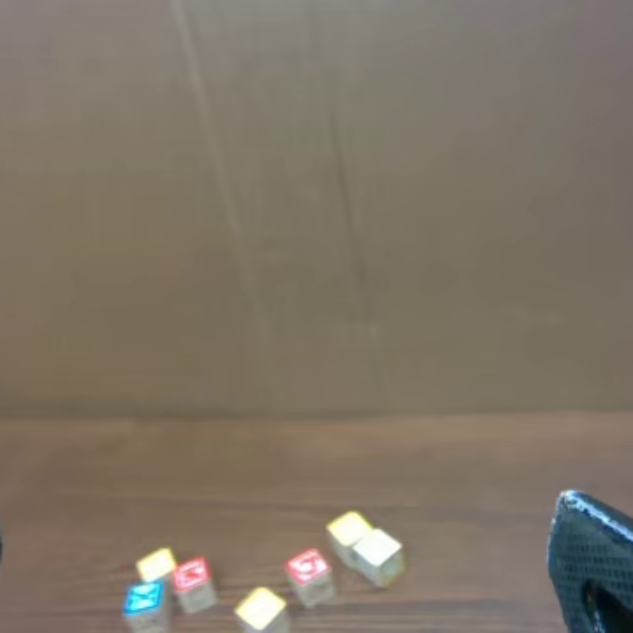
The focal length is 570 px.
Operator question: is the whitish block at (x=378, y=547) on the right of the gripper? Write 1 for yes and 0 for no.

1

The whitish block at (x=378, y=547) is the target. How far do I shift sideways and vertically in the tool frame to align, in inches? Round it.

4 inches to the right and 12 inches down.

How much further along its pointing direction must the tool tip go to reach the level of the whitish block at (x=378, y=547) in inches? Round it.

12 inches.

